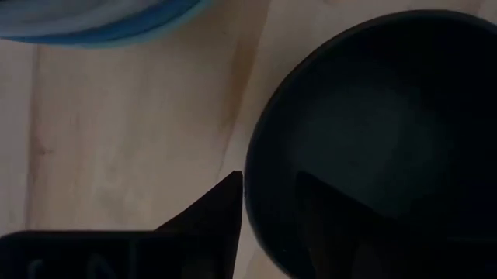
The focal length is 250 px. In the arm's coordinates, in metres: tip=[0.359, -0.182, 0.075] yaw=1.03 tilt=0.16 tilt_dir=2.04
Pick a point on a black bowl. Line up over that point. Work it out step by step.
Black bowl: pixel (377, 121)
Spot straight below the gripper: (264, 165)
Error right in the image ≈ 0.079 m
Error up in the image ≈ 0.020 m
Image right, in the arm's axes = (cos(yaw), sin(yaw)) = (cos(1.03), sin(1.03)) = (0.515, 0.857)
Image up, in the arm's axes = (-sin(yaw), cos(yaw)) = (-0.857, 0.515)
Move = error right × image right + error up × image up = 0.079 × (0.515, 0.857) + 0.020 × (-0.857, 0.515) = (0.024, 0.078) m
New position = tip + move = (0.359, -0.182) + (0.024, 0.078) = (0.383, -0.104) m
Distance to move = √(0.024² + 0.078²) = 0.082 m
Already lined up (within 0.02 m)? 0.082 ≥ 0.02, so no
